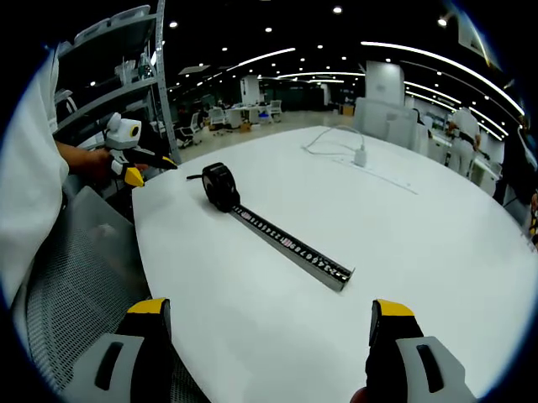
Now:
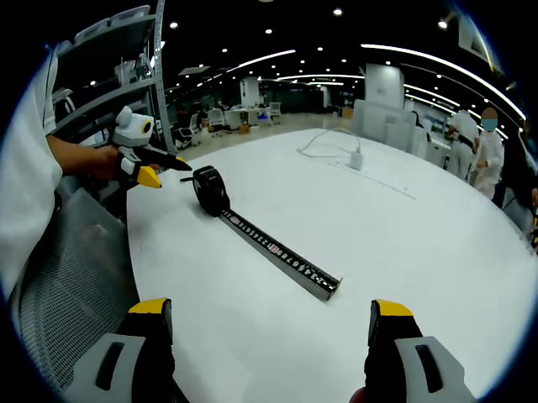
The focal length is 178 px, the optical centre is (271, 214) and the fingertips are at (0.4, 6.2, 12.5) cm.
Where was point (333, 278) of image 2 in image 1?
[345, 269]
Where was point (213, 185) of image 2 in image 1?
[223, 181]
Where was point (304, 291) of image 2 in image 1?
[317, 282]
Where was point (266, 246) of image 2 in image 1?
[279, 240]
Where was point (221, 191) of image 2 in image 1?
[231, 188]
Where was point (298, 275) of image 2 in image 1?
[312, 267]
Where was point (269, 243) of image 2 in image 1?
[282, 237]
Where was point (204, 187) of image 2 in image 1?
[215, 183]
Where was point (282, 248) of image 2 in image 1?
[295, 242]
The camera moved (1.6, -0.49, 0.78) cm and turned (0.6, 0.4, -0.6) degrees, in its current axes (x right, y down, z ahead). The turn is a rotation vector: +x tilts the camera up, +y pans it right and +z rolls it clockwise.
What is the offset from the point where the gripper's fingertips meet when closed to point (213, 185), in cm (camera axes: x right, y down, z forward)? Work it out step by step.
Same point in image 1: (223, 181)
Lens distortion: small
With the camera's turn undone = (223, 181) rotated by (-0.6, -0.4, 0.6) degrees = (222, 182)
Parallax in x = 222 - 213 = 9 px, too small to triangulate
Depth: about 30.6 cm
Right of the camera: about -10.4 cm
Down from the camera: about -5.2 cm
From the fingertips = (right, down, depth) - fingertips = (-10.4, -5.2, 30.6) - (0.4, 6.2, 12.5) = (-10.8, -11.4, 18.1) cm
Between the fingers? no
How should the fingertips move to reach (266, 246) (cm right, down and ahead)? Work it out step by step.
Same point in image 1: (279, 240)
Lens distortion: small
With the camera's turn undone = (279, 240) rotated by (-0.6, -0.4, 0.6) degrees = (277, 242)
Parallax in x = 277 - 266 = 11 px
Pixels from centre = 277 - 271 = 6 px
Depth = (focal length * move right - pixels from centre * move ahead) / parallax = (178 * 1.6 - 6 * 0.78) / 11 = (284.8 - 4.68) / 11 = 280.12 / 11 = 25.5 cm
Right of the camera: about -0.6 cm
Down from the camera: about 4.7 cm
From the fingertips = (right, down, depth) - fingertips = (-0.6, 4.7, 25.5) - (0.4, 6.2, 12.5) = (-1.0, -1.5, 13.0) cm
Between the fingers? no
